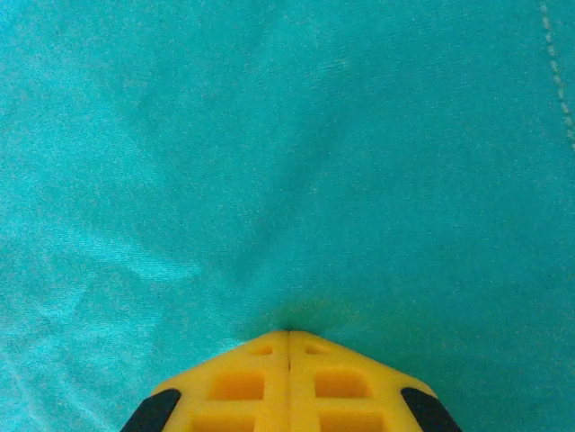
Depth difference? the surface at <70, 355> vs. the surface at <346, 211>. (Unit: cm) Just the number. 5.1
I'd like to know the distance between the surface at <223, 261> and the surface at <457, 413>. (Unit: cm) Just the number. 6.8
What distance is the surface at <223, 261> from the camera at, in cm? Just the number. 9.8
Tell me the distance from the camera to the surface at <258, 263>. (Unit: cm) Just the number. 9.4
How far into the scene is the surface at <488, 135>, counting from the camera, in cm? Just the number. 6.8
